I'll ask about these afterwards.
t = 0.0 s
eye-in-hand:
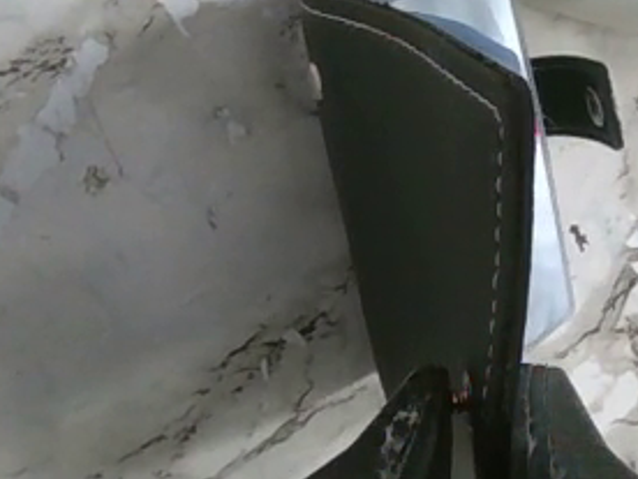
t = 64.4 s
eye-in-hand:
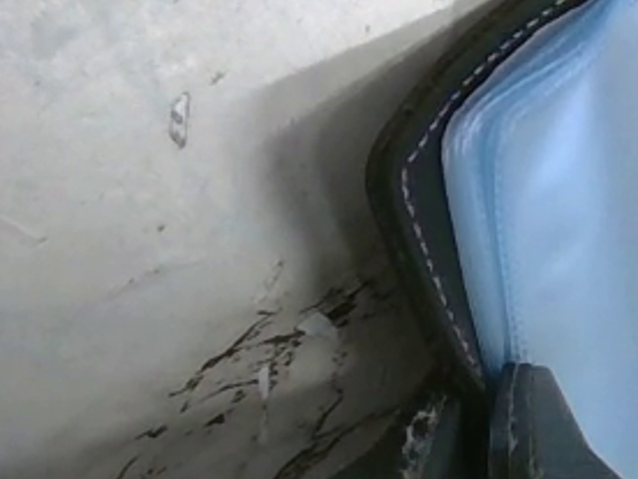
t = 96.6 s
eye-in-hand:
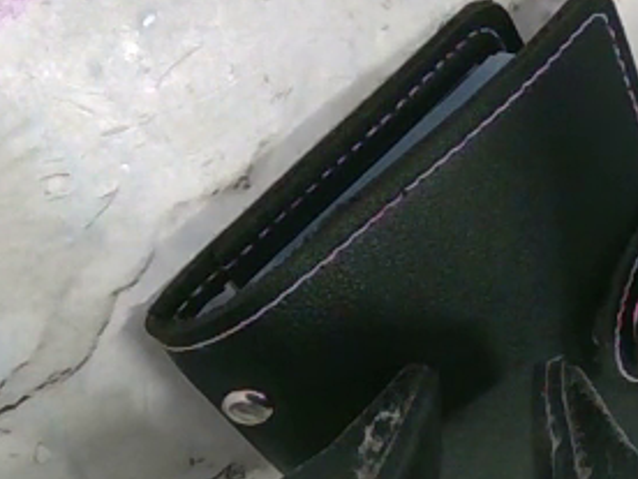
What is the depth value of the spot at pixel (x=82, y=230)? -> 5 inches
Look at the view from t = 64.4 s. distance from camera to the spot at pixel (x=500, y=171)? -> 5 inches
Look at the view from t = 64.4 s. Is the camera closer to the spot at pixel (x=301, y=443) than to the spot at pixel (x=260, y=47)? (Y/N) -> N
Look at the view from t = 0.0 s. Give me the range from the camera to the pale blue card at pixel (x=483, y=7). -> 8 inches
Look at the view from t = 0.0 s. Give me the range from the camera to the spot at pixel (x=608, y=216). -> 11 inches
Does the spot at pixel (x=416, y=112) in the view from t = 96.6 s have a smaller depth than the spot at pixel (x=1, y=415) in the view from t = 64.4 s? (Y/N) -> N
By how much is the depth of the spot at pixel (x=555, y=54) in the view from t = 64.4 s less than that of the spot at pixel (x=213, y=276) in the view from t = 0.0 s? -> 4 inches
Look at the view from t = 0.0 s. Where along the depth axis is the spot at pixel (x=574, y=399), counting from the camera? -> 5 inches
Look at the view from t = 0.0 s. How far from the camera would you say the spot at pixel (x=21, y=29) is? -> 8 inches
